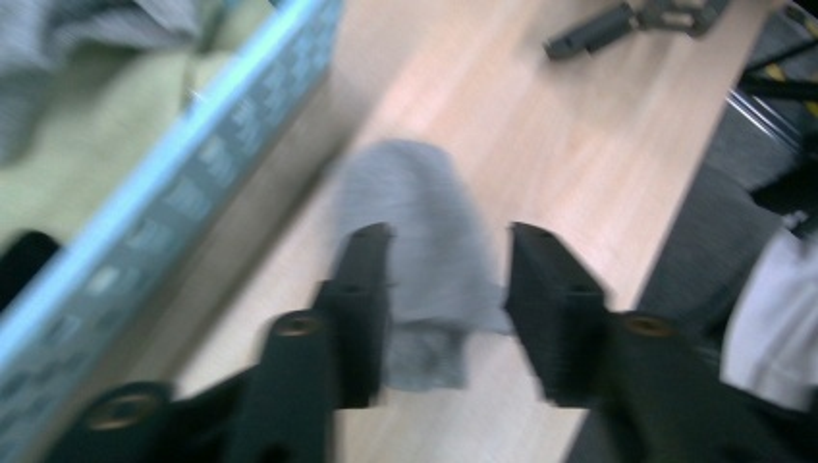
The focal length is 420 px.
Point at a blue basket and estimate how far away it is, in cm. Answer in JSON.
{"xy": [182, 203], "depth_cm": 12.5}
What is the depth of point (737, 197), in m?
0.340
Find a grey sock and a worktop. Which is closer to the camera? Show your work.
Grey sock: at (425, 232), depth ≈ 17.8 cm
Worktop: at (581, 145), depth ≈ 22.1 cm
Depths: 17.8 < 22.1
Closer to the camera: grey sock
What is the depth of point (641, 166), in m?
0.228
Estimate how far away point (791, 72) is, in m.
1.219
